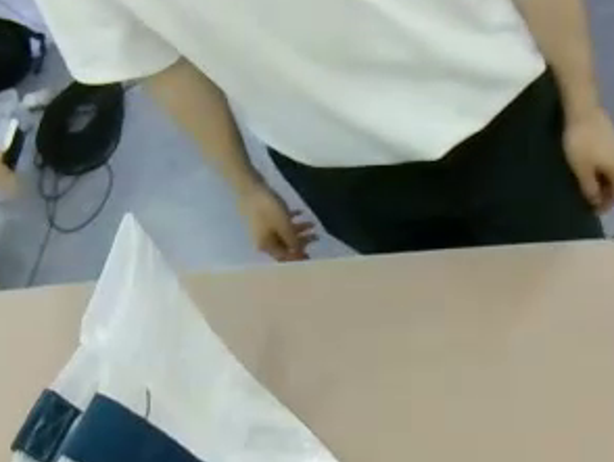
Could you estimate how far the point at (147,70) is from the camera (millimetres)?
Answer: 652
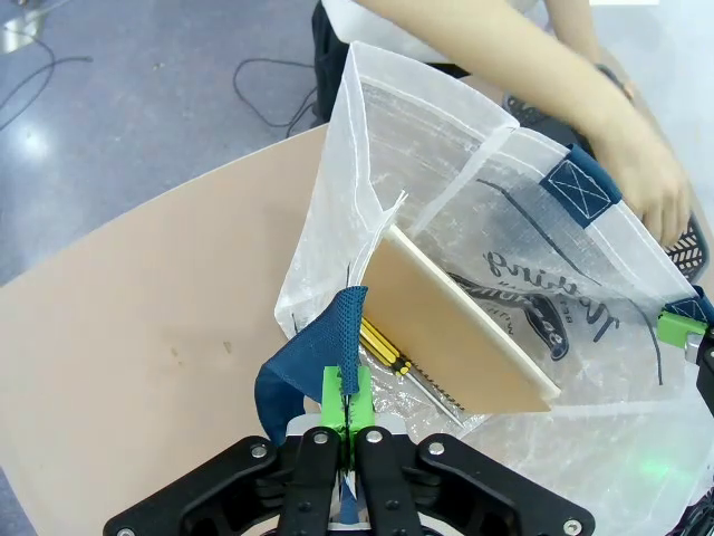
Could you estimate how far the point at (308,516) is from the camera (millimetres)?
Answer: 75
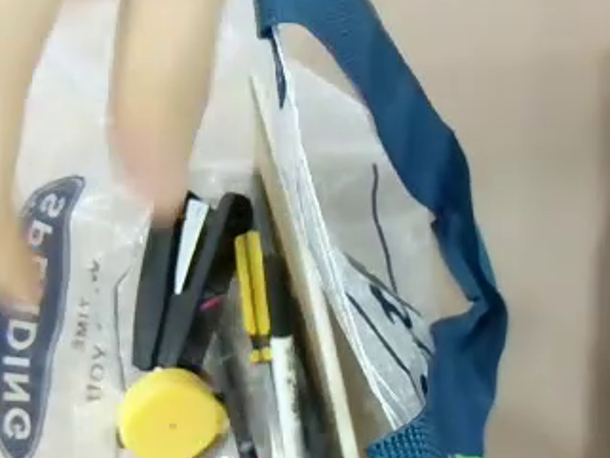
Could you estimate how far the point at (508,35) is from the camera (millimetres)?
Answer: 426
